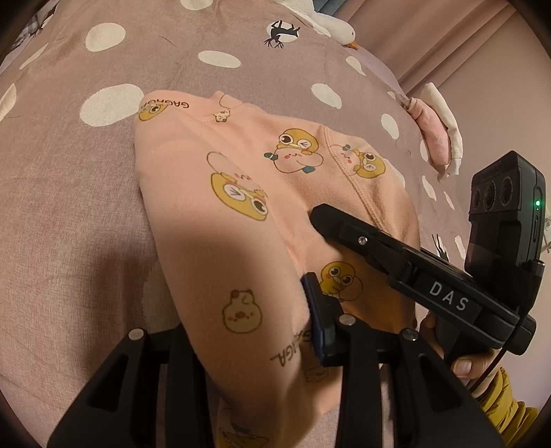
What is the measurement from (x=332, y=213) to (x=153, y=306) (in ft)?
0.365

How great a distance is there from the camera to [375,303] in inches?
4.42

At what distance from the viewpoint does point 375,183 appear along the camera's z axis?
5.15 inches

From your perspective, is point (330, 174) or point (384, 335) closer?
point (384, 335)

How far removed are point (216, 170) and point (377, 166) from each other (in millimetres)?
110

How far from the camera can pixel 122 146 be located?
11.5cm

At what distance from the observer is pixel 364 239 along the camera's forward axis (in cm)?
10.8

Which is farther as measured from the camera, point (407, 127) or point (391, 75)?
point (391, 75)

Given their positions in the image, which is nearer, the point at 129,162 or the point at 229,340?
the point at 229,340

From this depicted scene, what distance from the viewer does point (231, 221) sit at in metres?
0.081

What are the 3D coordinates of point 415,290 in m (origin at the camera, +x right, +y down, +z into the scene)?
(0.063, 0.030, 0.079)

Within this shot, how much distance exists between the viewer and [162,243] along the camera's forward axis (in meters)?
0.076

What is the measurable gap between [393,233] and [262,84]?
0.248m

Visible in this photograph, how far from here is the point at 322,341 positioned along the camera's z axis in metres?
0.071

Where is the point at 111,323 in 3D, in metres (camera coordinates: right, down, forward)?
(-0.083, 0.050, 0.075)

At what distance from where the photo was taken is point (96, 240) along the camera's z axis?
0.287 ft

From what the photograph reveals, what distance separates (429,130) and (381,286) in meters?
0.572
